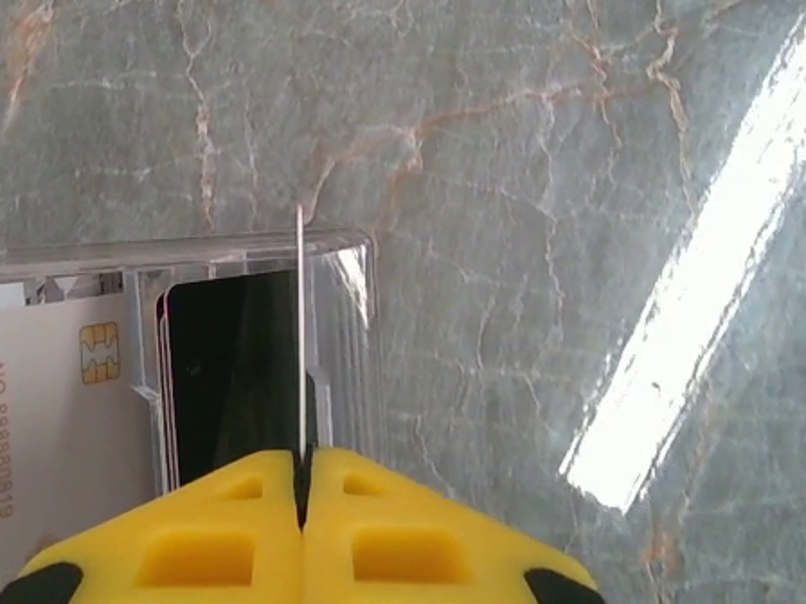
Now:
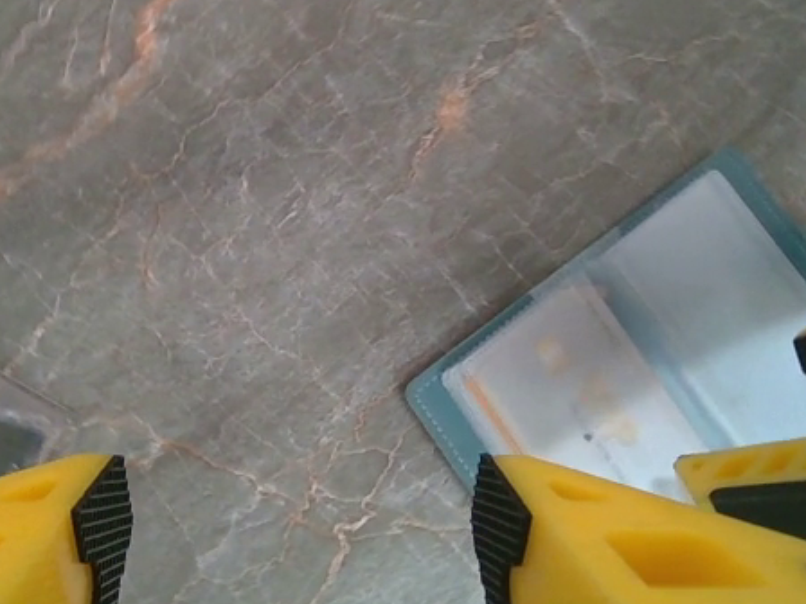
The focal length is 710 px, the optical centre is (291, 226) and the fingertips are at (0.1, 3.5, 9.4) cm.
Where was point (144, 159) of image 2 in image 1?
out of view
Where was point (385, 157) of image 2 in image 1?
out of view
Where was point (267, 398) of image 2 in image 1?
[479, 4]
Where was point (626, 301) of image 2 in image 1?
out of view
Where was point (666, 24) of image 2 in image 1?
out of view
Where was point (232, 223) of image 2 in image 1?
out of view
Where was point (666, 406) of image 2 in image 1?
out of view
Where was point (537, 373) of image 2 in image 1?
out of view
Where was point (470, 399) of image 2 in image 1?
out of view
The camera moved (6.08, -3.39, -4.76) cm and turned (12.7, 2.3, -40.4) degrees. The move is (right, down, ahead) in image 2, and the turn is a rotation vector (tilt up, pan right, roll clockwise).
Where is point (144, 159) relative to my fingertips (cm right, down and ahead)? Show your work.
In image 1: out of view, so can't triangulate
Estimated depth ≈ 24.4 cm
Right of the camera = (x - centre x) × depth / focal length = (144 - 291) × 24.4 / 710 = -5.1 cm
Down from the camera = (y - centre y) × depth / focal length = (159 - 226) × 24.4 / 710 = -2.3 cm
Offset = (right, down, depth) - fingertips = (-5.1, -2.3, 24.4) - (0.1, 3.5, 9.4) = (-5.2, -5.8, 15.0) cm
Between the fingers? no
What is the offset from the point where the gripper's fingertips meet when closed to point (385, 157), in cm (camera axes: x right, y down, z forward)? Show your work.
In image 1: out of view, so can't triangulate
Estimated depth ≈ 25.4 cm
Right of the camera = (x - centre x) × depth / focal length = (385 - 291) × 25.4 / 710 = 3.4 cm
Down from the camera = (y - centre y) × depth / focal length = (157 - 226) × 25.4 / 710 = -2.5 cm
Offset = (right, down, depth) - fingertips = (3.4, -2.5, 25.4) - (0.1, 3.5, 9.4) = (3.3, -6.0, 16.0) cm
Between the fingers? no
